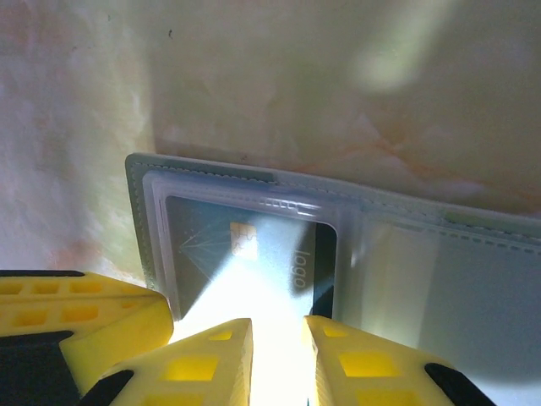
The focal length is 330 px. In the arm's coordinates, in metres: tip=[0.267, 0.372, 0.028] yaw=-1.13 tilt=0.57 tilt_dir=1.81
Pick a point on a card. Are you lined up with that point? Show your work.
Card: at (254, 254)
Going straight down, the gripper lands at: (287, 323)
Gap right in the image ≈ -0.009 m
Gap up in the image ≈ 0.021 m
Image right, in the arm's axes = (cos(yaw), sin(yaw)) = (cos(-1.13), sin(-1.13)) = (0.427, -0.904)
Image up, in the arm's axes = (-sin(yaw), cos(yaw)) = (0.904, 0.427)
Move = gap right · image right + gap up · image up = -0.009 · (0.427, -0.904) + 0.021 · (0.904, 0.427) = (0.015, 0.017) m
Goal = tip + move = (0.267, 0.372) + (0.015, 0.017) = (0.282, 0.389) m
Distance to move = √(0.015² + 0.017²) = 0.023 m
Lined up (within 0.02 m)? 0.023 ≥ 0.02, so no
